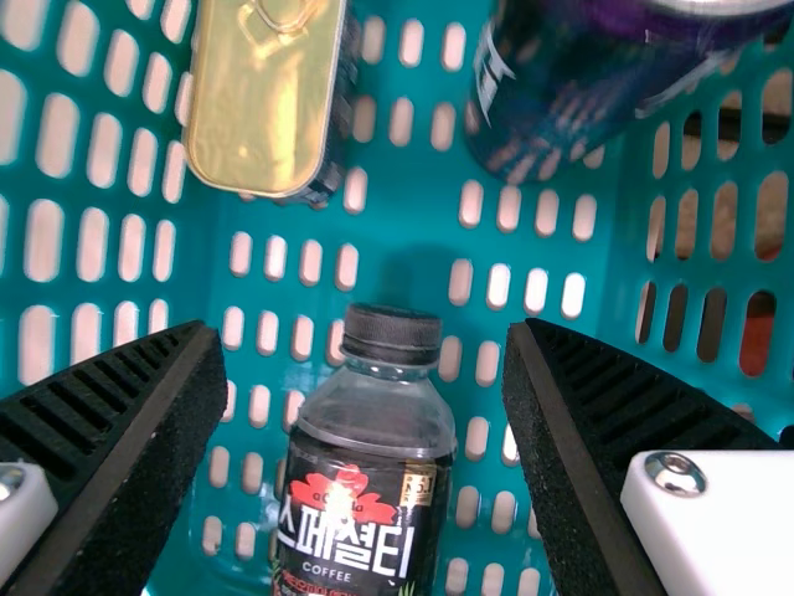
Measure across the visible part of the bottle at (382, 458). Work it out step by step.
Real size: about 6.0 cm
Edges: (289, 445), (449, 468)
Size in the image = sqrt((449 - 289)^2 + (468 - 445)^2) = 162 px
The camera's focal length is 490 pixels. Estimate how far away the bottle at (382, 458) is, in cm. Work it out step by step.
Distance = focal length * real size / size in the image = 490 * 6.0 / 162 = 18.1 cm
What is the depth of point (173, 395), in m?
0.091
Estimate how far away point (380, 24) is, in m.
0.231
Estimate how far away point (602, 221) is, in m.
0.228
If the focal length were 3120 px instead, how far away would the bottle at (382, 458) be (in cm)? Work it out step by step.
Distance = focal length * real size / size in the image = 3120 * 6.0 / 162 = 115.6 cm
